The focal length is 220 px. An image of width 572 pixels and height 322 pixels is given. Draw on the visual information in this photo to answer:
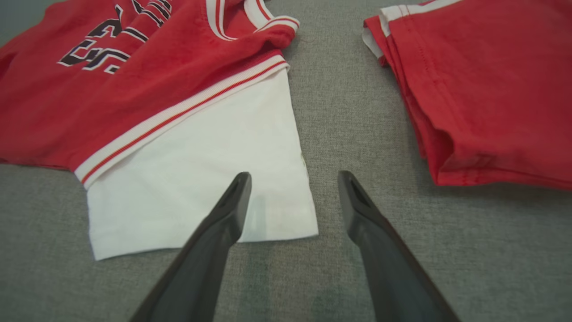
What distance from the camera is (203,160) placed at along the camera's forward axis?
148mm

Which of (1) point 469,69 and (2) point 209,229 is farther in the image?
(1) point 469,69

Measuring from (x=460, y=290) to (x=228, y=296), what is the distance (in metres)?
0.118

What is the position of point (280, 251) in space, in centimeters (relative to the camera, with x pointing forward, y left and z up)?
(12.1, 0.3, -5.1)

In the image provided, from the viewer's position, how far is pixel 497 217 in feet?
0.390

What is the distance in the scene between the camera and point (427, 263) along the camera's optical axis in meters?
0.112

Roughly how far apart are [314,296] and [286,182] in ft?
0.206

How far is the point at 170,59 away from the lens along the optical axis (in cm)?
16.8

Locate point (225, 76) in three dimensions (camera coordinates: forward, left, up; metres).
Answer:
(0.175, 0.048, 0.066)

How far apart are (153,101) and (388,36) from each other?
0.180 metres

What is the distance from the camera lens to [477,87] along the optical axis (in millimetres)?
120

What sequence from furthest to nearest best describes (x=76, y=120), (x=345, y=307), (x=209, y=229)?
(x=76, y=120) > (x=345, y=307) > (x=209, y=229)

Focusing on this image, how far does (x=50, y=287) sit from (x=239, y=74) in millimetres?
183

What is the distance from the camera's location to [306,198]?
0.132 meters

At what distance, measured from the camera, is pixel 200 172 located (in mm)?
145

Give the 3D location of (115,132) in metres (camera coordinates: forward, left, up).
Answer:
(0.154, 0.121, 0.019)

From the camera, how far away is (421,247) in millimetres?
115

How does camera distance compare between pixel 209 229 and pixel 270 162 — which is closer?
pixel 209 229

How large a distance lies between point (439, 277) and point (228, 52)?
0.198 metres

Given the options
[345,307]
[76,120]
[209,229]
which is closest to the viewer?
[209,229]

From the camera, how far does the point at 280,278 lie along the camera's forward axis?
115mm

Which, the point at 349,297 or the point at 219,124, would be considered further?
the point at 219,124

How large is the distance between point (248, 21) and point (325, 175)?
0.539 feet
